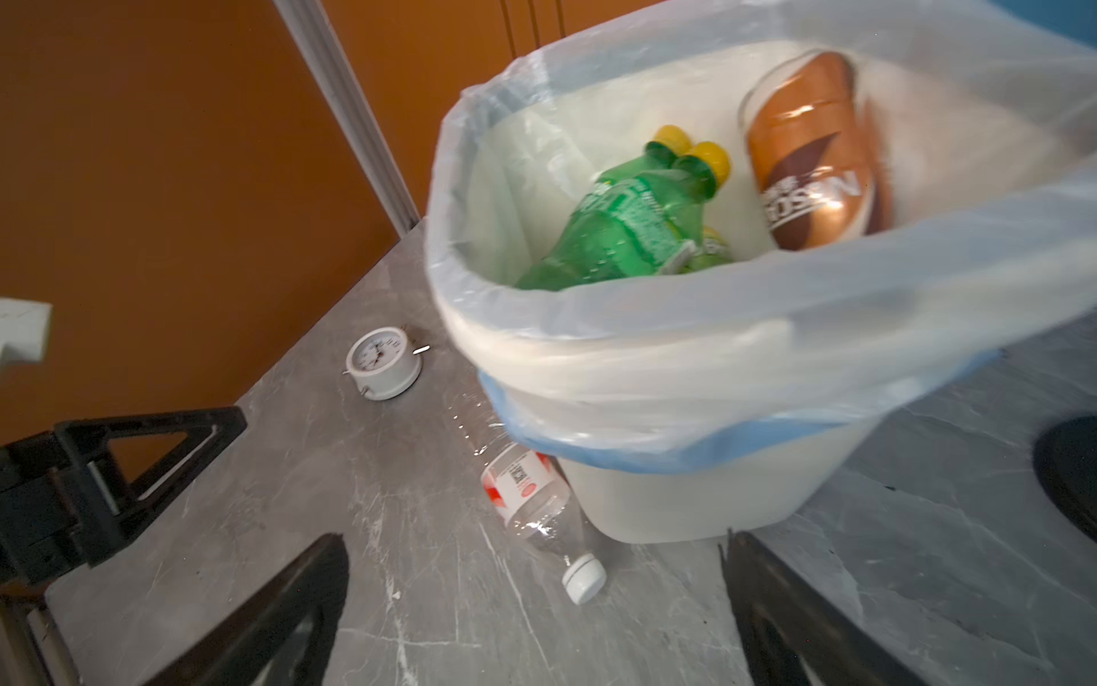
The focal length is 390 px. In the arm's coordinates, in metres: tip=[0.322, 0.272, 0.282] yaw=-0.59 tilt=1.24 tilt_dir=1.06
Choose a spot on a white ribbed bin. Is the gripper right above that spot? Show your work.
White ribbed bin: at (653, 345)
Going straight down, the gripper lands at: (615, 667)
Error right in the image ≈ 0.038 m
Error up in the image ≈ 0.039 m
Image right, in the arm's axes = (cos(yaw), sin(yaw)) = (cos(-0.59), sin(-0.59)) = (0.831, -0.556)
Image up, in the arm's axes = (-sin(yaw), cos(yaw)) = (0.556, 0.831)
Move = error right · image right + error up · image up = 0.038 · (0.831, -0.556) + 0.039 · (0.556, 0.831) = (0.053, 0.011) m
New position = tip + move = (0.322, 0.272) + (0.053, 0.011) = (0.375, 0.283) m
Distance to move = √(0.053² + 0.011²) = 0.054 m
Lined up (within 0.02 m)? 0.054 ≥ 0.02, so no
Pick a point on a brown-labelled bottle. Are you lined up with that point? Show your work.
Brown-labelled bottle: at (813, 178)
Going straight down, the gripper lands at: (615, 667)
Error right in the image ≈ 0.141 m
Error up in the image ≈ 0.153 m
Image right, in the arm's axes = (cos(yaw), sin(yaw)) = (cos(-0.59), sin(-0.59)) = (0.831, -0.556)
Image up, in the arm's axes = (-sin(yaw), cos(yaw)) = (0.556, 0.831)
Move = error right · image right + error up · image up = 0.141 · (0.831, -0.556) + 0.153 · (0.556, 0.831) = (0.202, 0.049) m
New position = tip + move = (0.322, 0.272) + (0.202, 0.049) = (0.524, 0.321) m
Distance to move = √(0.202² + 0.049²) = 0.208 m
Lined up (within 0.02 m)? 0.208 ≥ 0.02, so no
